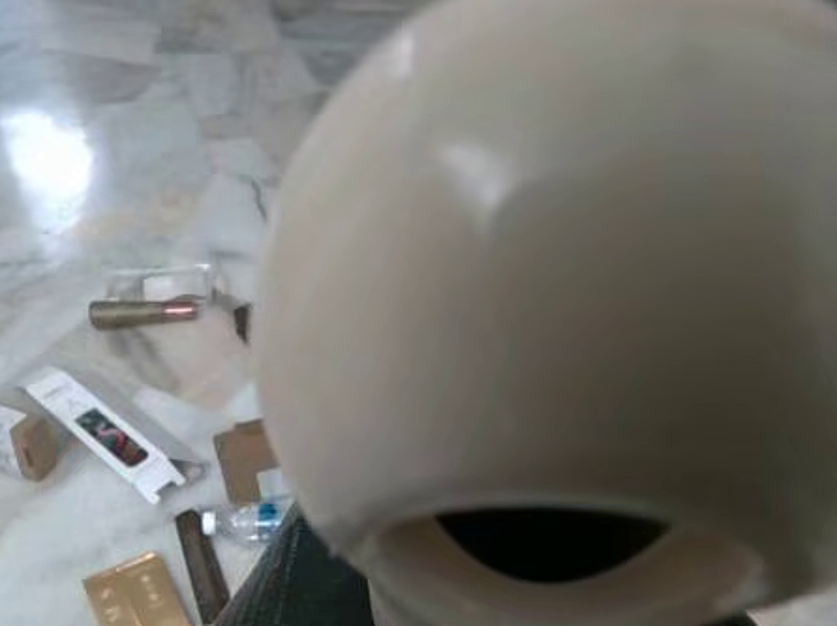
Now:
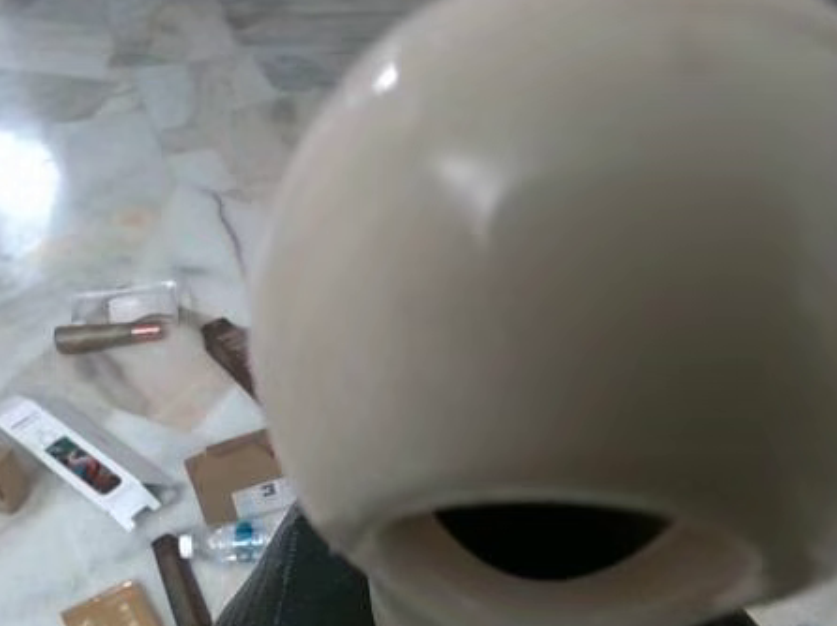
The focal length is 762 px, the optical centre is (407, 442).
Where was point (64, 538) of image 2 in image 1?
[89, 508]
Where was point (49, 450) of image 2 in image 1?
[79, 421]
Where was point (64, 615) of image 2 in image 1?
[86, 582]
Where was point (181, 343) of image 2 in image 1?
[212, 325]
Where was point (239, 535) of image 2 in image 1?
[262, 515]
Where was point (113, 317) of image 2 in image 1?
[147, 295]
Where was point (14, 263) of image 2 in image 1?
[52, 238]
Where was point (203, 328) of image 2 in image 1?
[235, 311]
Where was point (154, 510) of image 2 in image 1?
[179, 486]
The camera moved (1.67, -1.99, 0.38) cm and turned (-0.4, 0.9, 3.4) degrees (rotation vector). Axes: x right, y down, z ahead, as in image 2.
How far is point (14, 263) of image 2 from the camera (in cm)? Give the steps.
In image 1: (52, 238)
Lens distortion: small
Without the rotation = (52, 238) rotated by (0.4, -0.9, -3.4) degrees = (25, 253)
Disparity in x = 25 − 14 = 11 px
Pixels from centre = 25 − 407 = -382 px
Depth = (focal length × move right − pixels from centre × move ahead) / disparity = (762 × 1.67 − (-382) × 0.38) / 11 = (1272.54 − (-145.16)) / 11 = 1417.7 / 11 = 128.9 cm
